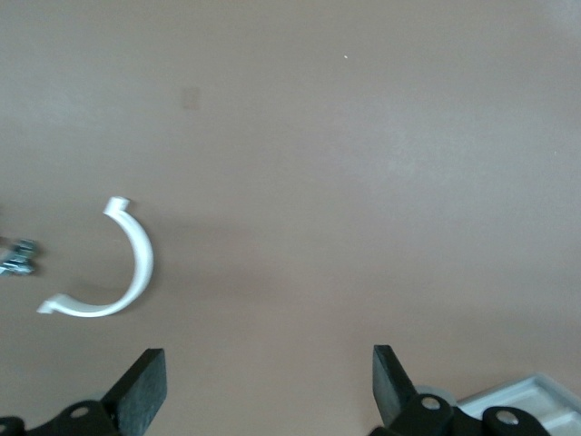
Looking at this photo, what's the depth of point (x=380, y=181), in cm? -> 48.9 cm
What distance is point (x=394, y=332) from the camera at, in cm? -> 51.8 cm
Figure out the depth difference between point (x=46, y=41) and the closer point (x=124, y=381)
In cm, please. -> 33.5 cm
Work out how far point (x=533, y=38) is from the camera's viewpoint. In cm, please. -> 46.6 cm
Estimate the camera's range to point (x=361, y=377). In cm, please. -> 52.6 cm
Between point (x=361, y=377) and point (x=46, y=41), what's the distance, in cm? -> 63.8 cm
Let me know the depth of point (x=85, y=337). In cm, please. -> 51.1 cm
What is the direct line distance between point (x=85, y=337) and point (x=533, y=38), in cm? -> 75.1 cm
